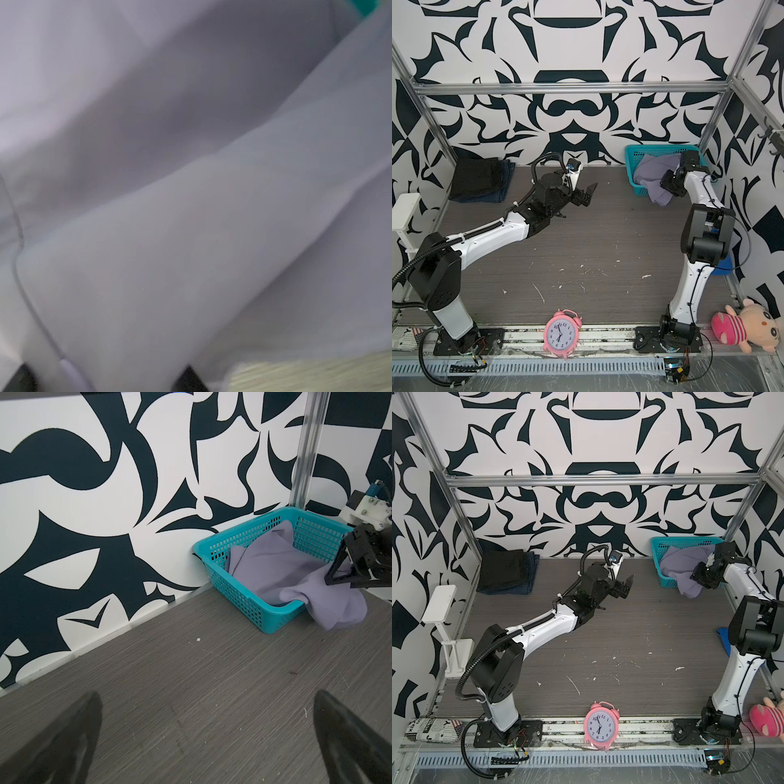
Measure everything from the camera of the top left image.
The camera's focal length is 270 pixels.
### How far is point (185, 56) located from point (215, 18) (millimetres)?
20 mm

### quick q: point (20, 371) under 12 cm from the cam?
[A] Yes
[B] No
[A] Yes

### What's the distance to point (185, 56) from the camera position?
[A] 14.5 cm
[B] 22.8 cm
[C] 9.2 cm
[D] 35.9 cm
[A] 14.5 cm

